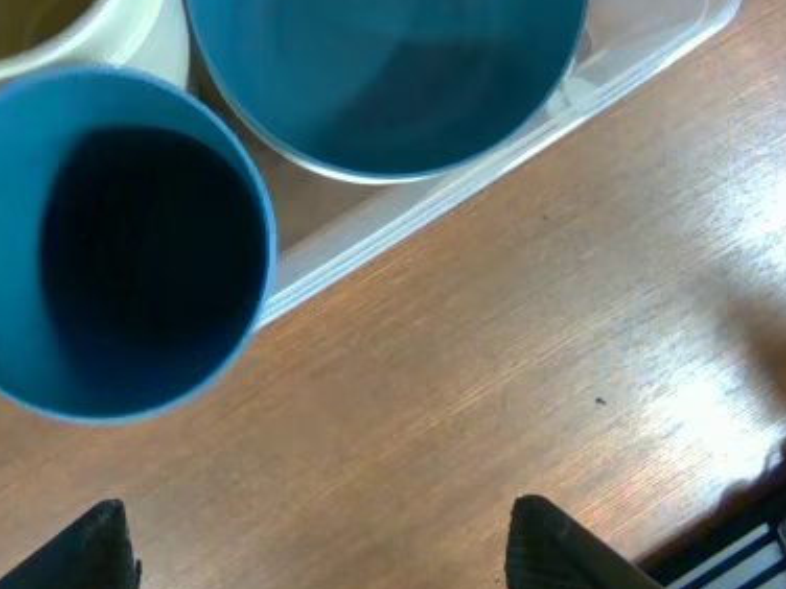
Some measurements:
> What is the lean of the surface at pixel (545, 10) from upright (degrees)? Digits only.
20
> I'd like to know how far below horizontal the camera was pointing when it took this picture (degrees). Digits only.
79
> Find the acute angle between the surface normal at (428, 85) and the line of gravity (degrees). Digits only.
16
